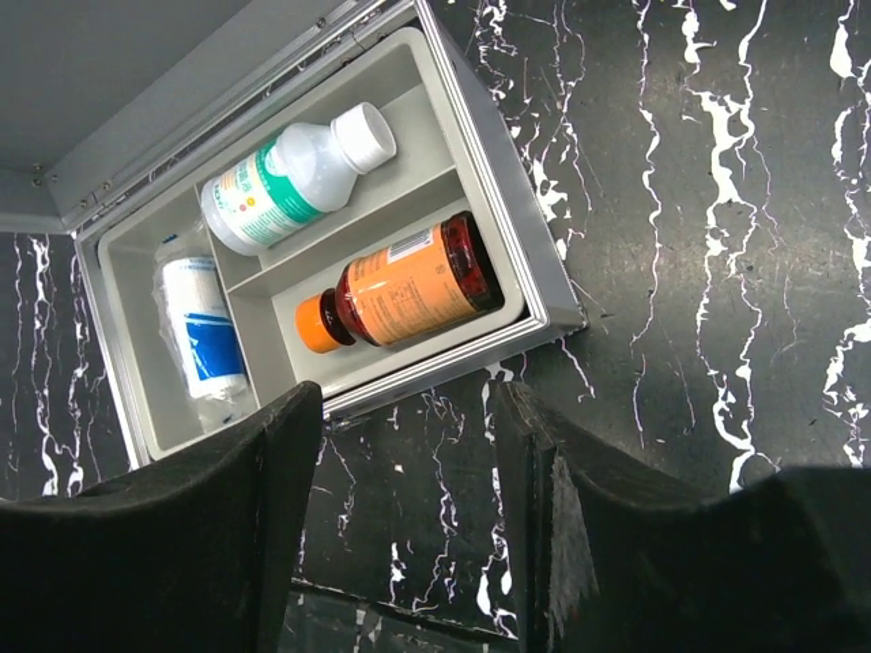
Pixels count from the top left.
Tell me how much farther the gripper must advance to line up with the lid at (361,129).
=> Roughly 15 cm
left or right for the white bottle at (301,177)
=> Left
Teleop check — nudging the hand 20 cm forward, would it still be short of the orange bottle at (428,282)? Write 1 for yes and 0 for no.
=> 0
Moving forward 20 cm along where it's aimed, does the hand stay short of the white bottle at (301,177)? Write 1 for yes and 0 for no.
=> 0
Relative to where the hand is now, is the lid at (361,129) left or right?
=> Left
